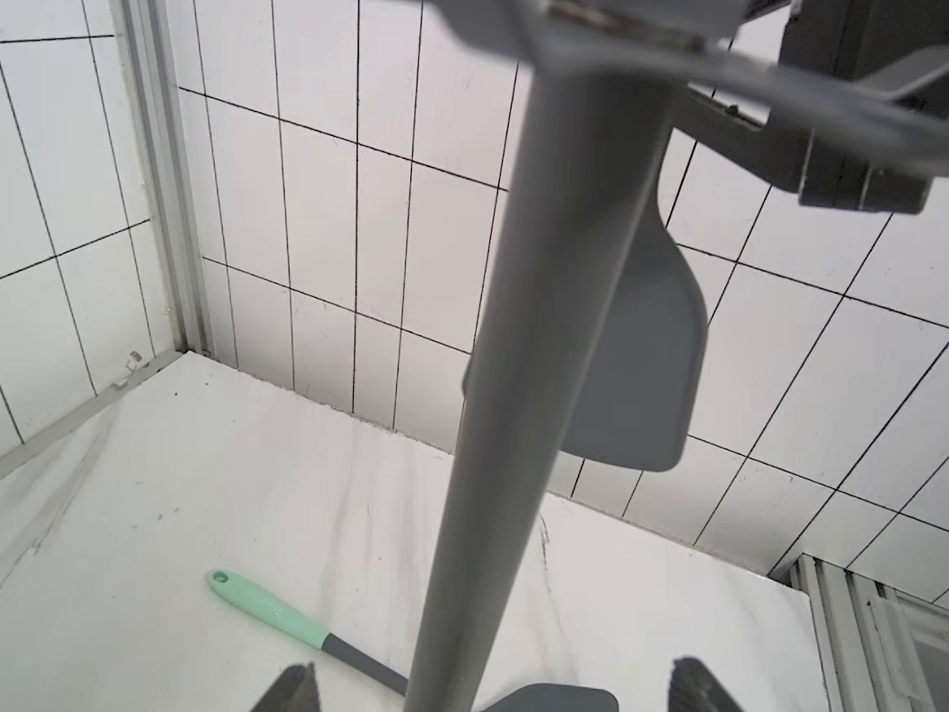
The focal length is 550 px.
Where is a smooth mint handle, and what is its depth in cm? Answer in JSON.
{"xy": [242, 591], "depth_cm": 40.9}
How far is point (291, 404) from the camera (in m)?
0.568
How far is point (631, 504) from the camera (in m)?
0.574
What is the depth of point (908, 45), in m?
0.121
